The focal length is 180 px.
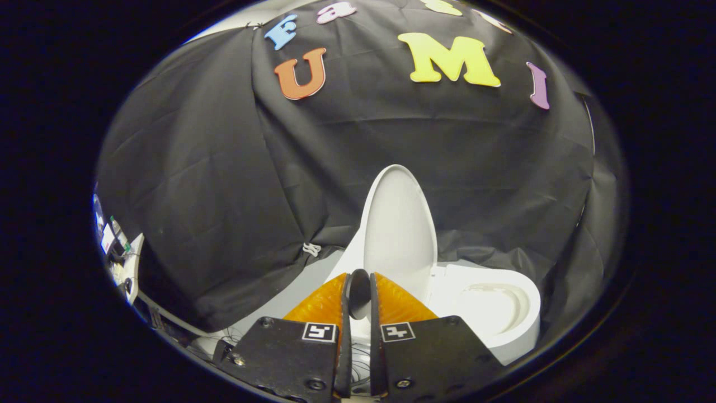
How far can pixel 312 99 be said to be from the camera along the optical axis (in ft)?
2.596

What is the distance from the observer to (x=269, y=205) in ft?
3.416

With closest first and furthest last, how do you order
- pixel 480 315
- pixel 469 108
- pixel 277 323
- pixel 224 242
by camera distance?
pixel 277 323 < pixel 480 315 < pixel 469 108 < pixel 224 242

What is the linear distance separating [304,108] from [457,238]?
1.297 meters

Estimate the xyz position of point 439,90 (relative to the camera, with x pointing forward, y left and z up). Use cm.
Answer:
(56.1, -32.4, 55.3)

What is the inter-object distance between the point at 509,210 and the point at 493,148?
425 mm

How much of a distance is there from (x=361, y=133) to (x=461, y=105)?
515 mm

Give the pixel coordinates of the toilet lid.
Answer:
(398, 229)

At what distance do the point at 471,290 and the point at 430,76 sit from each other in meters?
0.927

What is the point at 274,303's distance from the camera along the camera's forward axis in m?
0.852

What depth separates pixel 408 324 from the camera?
0.227ft

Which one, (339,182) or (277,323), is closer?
(277,323)

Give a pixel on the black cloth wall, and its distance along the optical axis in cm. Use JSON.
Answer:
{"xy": [224, 184], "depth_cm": 75.9}

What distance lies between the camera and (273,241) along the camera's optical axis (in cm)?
108.3

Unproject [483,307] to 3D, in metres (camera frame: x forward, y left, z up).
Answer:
(0.374, -0.382, -0.377)

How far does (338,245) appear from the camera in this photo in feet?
4.531

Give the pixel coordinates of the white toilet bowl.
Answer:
(495,308)

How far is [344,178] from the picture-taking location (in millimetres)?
1067

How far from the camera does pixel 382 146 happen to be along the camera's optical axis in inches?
33.47
